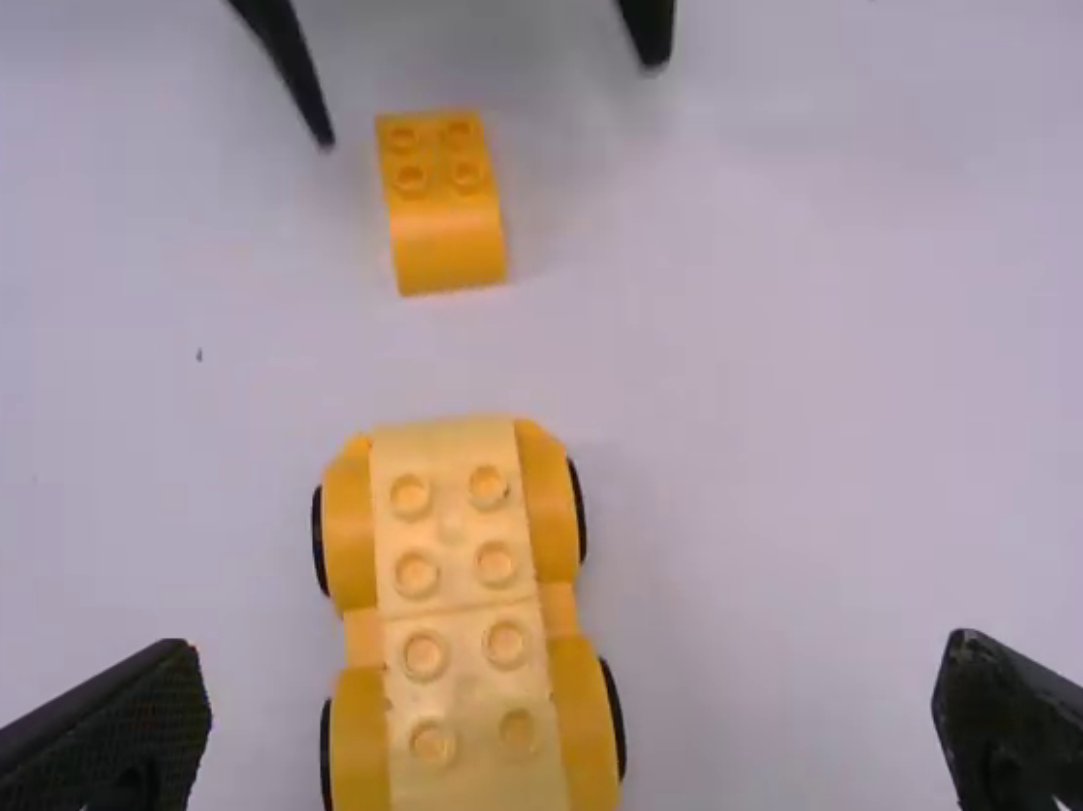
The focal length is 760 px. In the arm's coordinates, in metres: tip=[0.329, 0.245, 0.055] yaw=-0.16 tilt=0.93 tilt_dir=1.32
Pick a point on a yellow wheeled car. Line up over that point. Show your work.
Yellow wheeled car: pixel (462, 645)
Where the gripper would land: (536, 714)
Gap right in the picture ≈ -0.014 m
Gap up in the picture ≈ 0.013 m
Picture right, in the arm's axes = (cos(yaw), sin(yaw)) = (cos(-0.16), sin(-0.16)) = (0.987, -0.159)
Picture up, in the arm's axes = (-sin(yaw), cos(yaw)) = (0.159, 0.987)
Move = gap right * picture right + gap up * picture up = -0.014 * (0.987, -0.159) + 0.013 * (0.159, 0.987) = (-0.012, 0.015) m
Goal = tip + move = (0.329, 0.245) + (-0.012, 0.015) = (0.317, 0.260) m
Distance to move = sqrt((-0.012)^2 + 0.015^2) = 0.019 m
Lined up already (within 0.02 m)? 0.019 < 0.02, so yes
